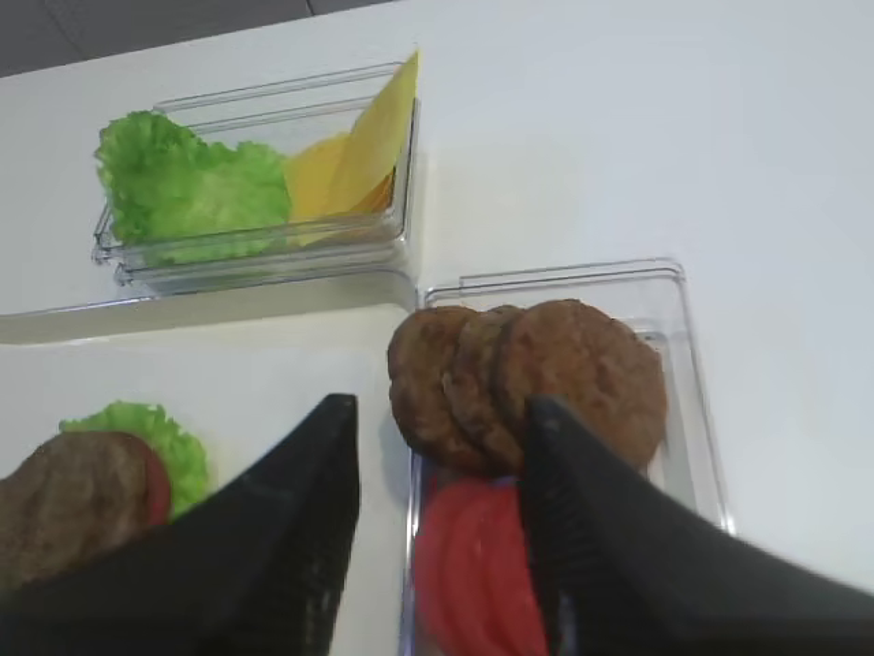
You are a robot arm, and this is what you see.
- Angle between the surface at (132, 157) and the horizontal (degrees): 73
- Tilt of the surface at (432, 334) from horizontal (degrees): 46
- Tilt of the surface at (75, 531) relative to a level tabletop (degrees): 6
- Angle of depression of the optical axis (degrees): 55
